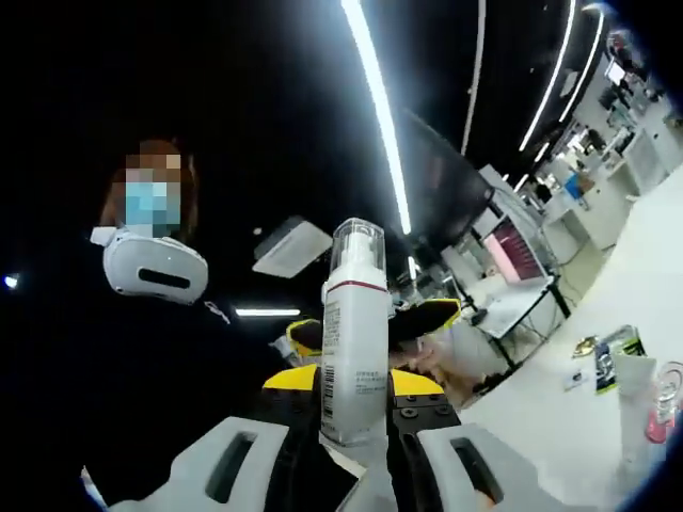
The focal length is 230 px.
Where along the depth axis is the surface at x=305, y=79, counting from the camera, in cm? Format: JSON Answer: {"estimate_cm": 137.5}
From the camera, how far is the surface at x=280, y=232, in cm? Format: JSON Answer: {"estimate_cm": 262.9}
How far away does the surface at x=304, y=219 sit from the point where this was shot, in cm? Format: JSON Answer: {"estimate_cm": 253.3}
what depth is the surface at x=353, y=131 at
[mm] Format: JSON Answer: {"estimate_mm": 2116}
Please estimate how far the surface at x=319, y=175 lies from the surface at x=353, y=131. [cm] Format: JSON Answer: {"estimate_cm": 64.7}
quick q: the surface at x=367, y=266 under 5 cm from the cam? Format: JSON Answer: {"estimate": false}
